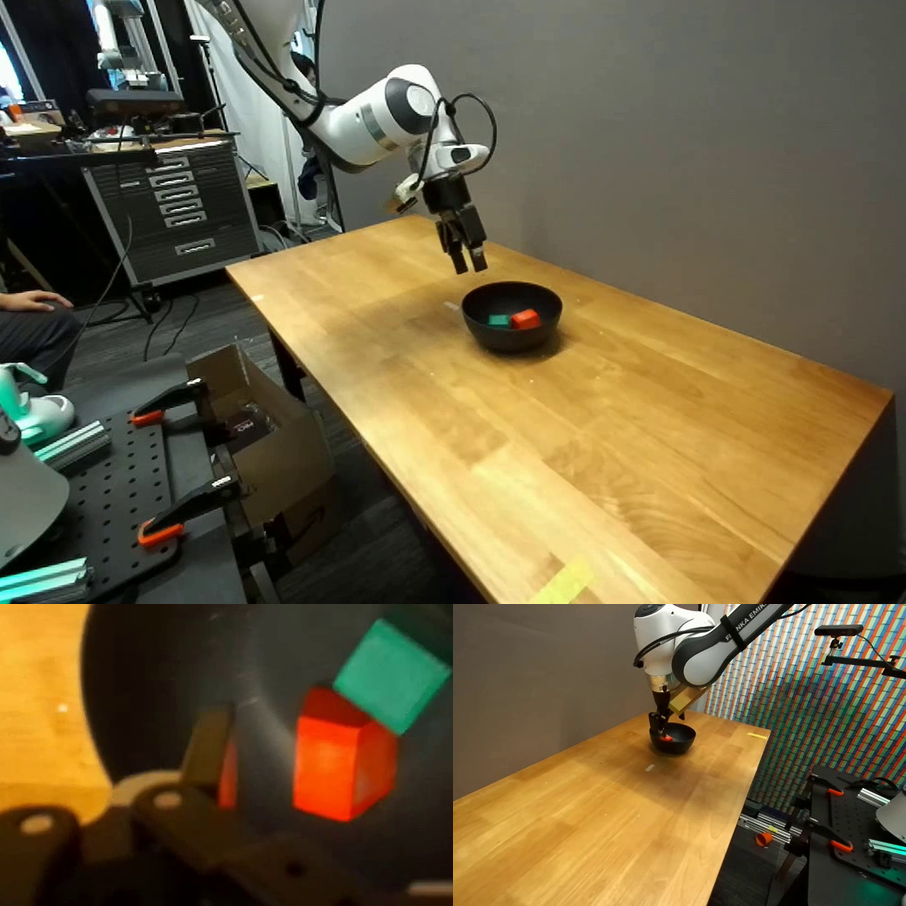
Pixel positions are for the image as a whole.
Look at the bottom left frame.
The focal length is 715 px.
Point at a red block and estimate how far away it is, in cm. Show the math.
Position in the image: (344, 762)
Endpoints: (340, 821), (349, 704)
Span in the image = √((349 − 340)² + (821 − 704)²) = 117 px
Physical span ≈ 4.5 cm
Depth = focal length × physical span ÷ span in the image = 715 × 4.5 ÷ 117 = 27.5 cm
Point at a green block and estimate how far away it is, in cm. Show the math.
Position in the image: (394, 675)
Endpoints: (353, 650), (428, 703)
Span in the image = √((428 − 353)² + (703 − 650)²) = 92 px
Physical span ≈ 3.3 cm
Depth = focal length × physical span ÷ span in the image = 715 × 3.3 ÷ 92 = 25.6 cm
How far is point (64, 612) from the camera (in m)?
0.342
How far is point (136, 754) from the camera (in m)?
0.284
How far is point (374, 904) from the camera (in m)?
0.085
